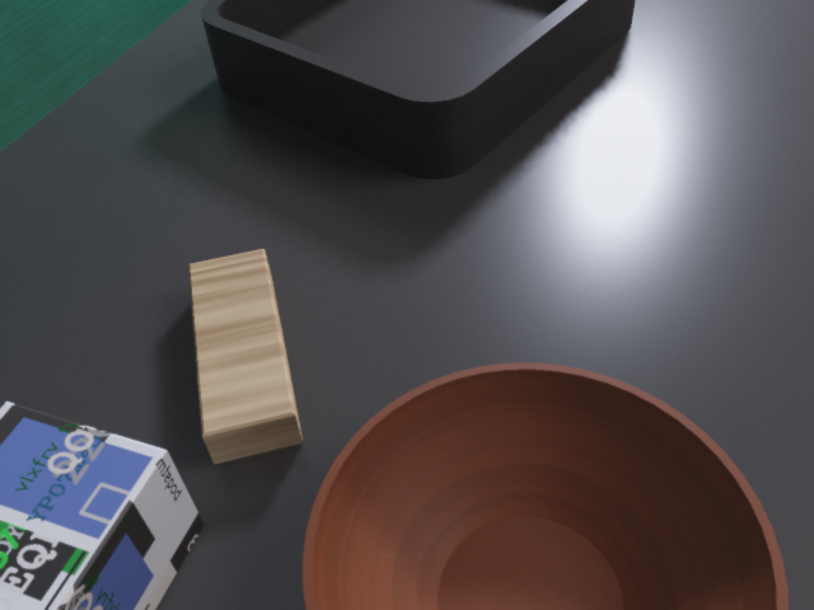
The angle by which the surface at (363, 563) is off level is 45°.
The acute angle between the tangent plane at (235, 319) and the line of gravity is 90°.
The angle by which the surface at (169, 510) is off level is 90°.
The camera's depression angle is 46°.
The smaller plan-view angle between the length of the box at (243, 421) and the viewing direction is 11°.
